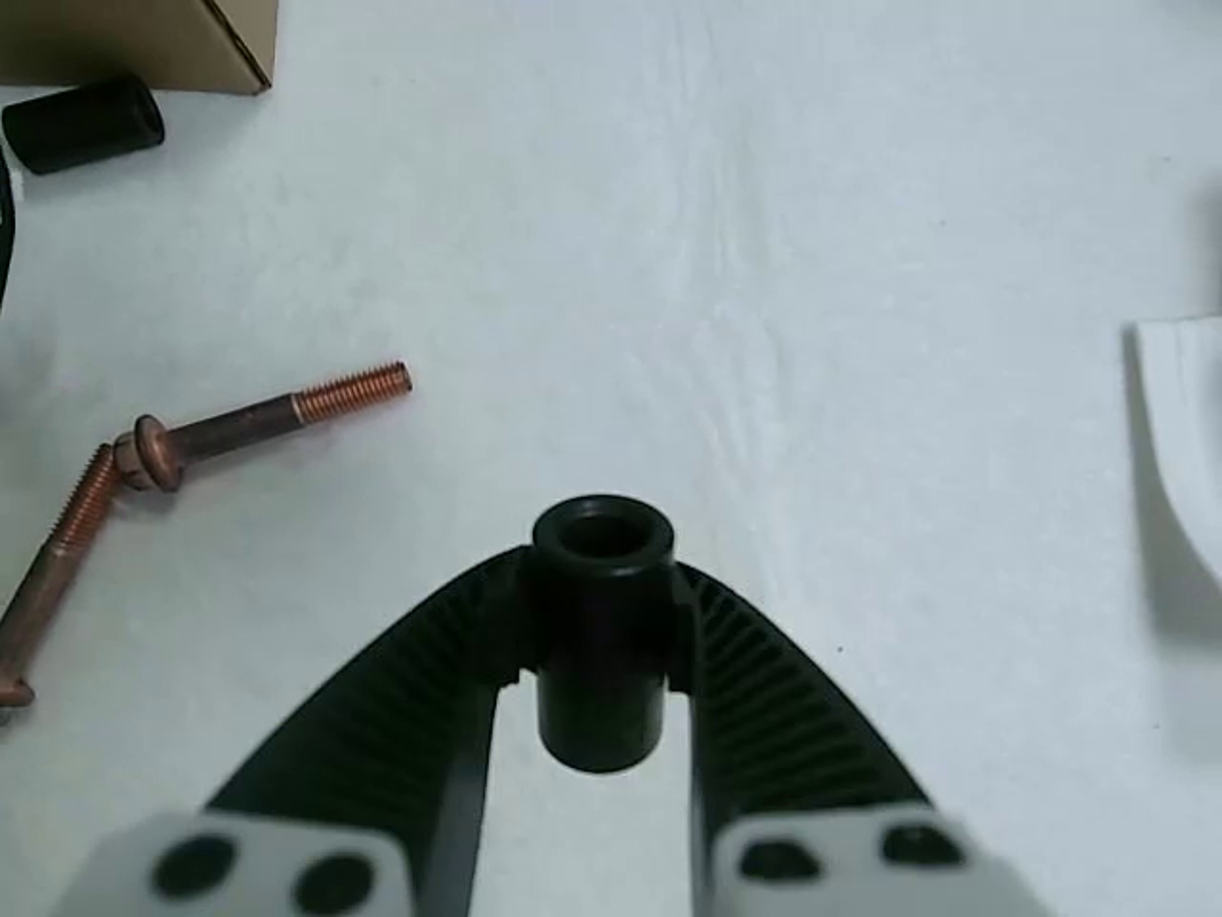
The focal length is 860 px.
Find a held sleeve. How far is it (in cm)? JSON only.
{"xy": [606, 640], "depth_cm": 12.3}
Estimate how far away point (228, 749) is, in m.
0.22
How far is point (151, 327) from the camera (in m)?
0.23
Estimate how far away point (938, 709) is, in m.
0.23
